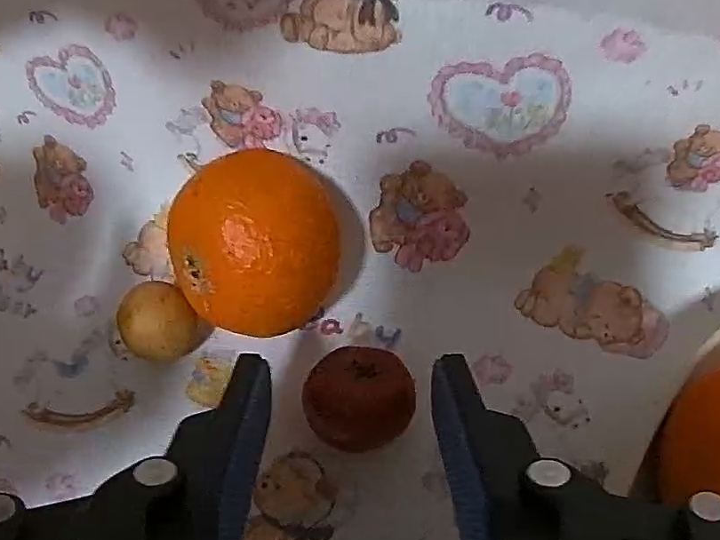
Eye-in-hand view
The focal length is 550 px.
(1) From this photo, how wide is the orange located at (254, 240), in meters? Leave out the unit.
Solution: 0.047
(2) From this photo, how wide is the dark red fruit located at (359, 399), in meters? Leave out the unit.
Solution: 0.027
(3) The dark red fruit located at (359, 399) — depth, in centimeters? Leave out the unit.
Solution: 12.3
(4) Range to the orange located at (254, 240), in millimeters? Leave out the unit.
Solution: 132
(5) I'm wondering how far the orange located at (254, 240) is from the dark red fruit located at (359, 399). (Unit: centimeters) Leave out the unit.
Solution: 4.6
